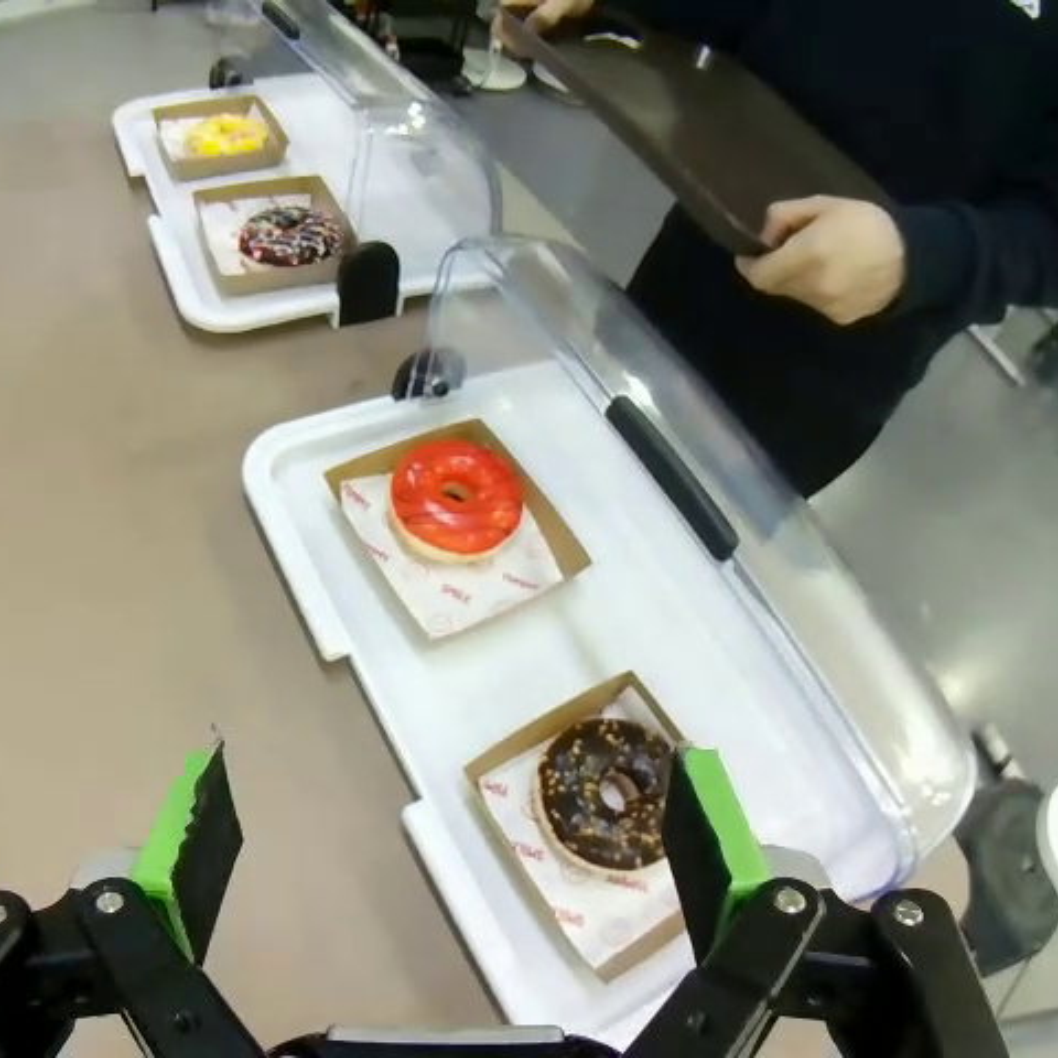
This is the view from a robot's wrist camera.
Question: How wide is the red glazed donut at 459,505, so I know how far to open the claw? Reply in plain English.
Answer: Around 3.4 in across.

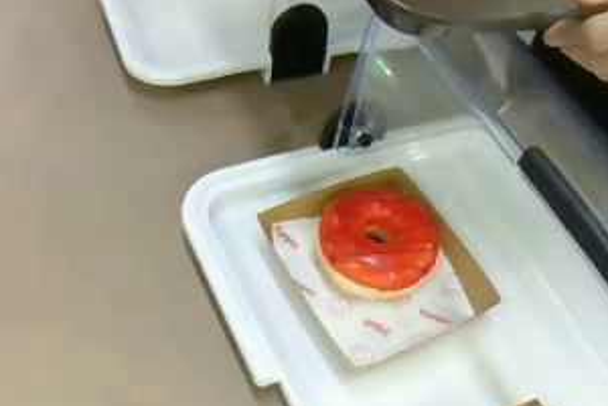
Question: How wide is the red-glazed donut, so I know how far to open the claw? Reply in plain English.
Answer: Around 3.4 in across.

